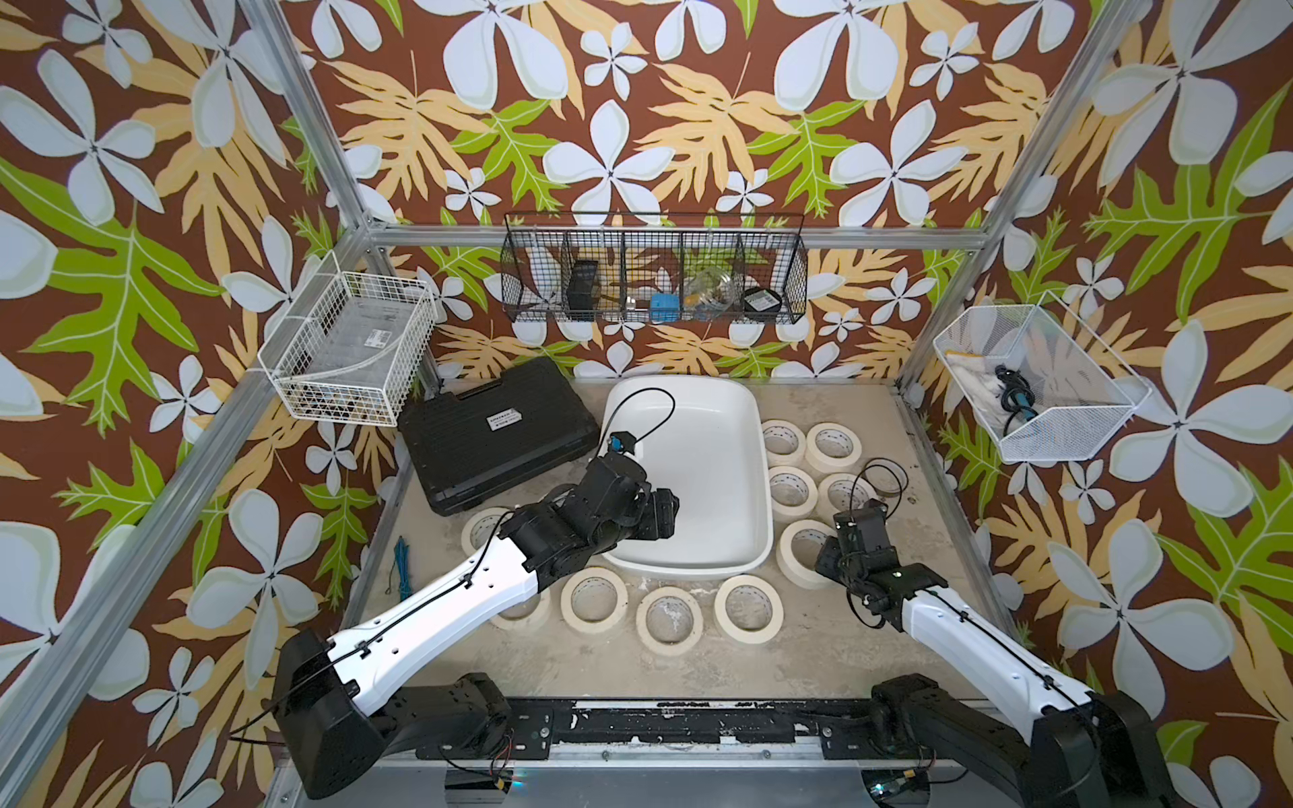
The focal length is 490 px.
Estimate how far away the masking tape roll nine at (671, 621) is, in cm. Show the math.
Physical size ≈ 11.3 cm
Endpoints: (671, 586), (671, 656)
Apparent size = 656 - 586 = 70 px
Distance from the camera = focal length × physical size / apparent size = 490 × 11.3 / 70 = 79.1 cm
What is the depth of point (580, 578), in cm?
87.7
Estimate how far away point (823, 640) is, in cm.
84.8
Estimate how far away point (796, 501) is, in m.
1.019
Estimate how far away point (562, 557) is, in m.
0.511
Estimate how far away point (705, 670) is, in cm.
81.5
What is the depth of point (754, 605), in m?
0.882
